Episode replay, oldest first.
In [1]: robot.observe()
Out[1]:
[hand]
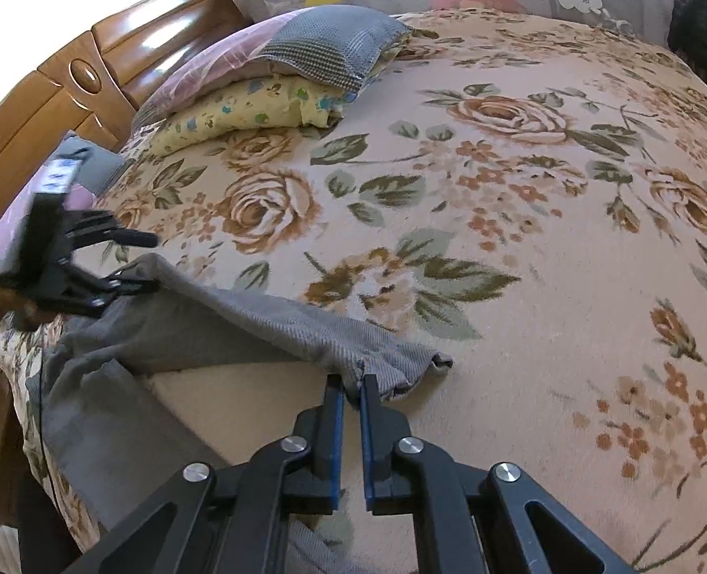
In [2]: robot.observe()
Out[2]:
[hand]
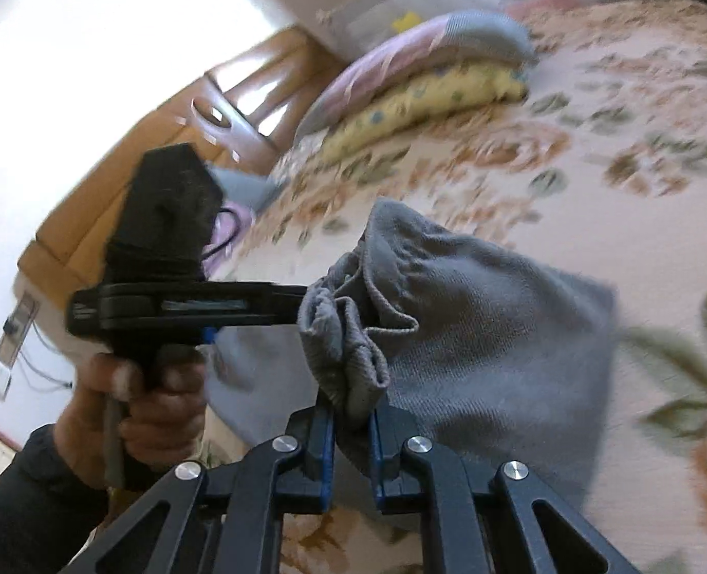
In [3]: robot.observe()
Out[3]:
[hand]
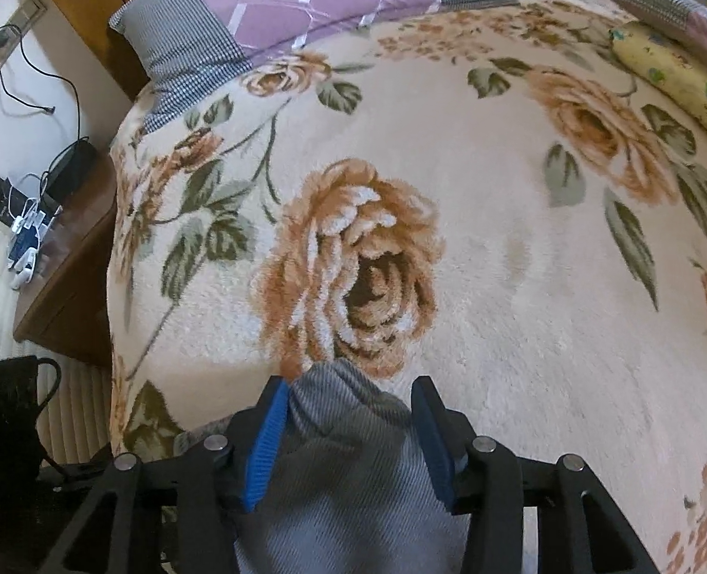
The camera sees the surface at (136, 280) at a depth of 233 mm.
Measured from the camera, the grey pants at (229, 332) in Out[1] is 238 mm away.
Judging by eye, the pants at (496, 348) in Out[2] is 135 mm from the camera.
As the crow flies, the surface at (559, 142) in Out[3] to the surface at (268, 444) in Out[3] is 275 mm.
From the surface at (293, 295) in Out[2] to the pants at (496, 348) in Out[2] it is 96 mm.
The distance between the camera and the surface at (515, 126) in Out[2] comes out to 365 mm.
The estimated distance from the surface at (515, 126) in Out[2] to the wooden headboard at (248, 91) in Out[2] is 1195 mm.
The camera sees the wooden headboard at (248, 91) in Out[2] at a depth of 1127 mm.
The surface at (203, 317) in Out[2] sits 113 mm from the camera.
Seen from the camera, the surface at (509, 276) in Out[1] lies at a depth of 222 mm.
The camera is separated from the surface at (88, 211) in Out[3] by 449 mm.
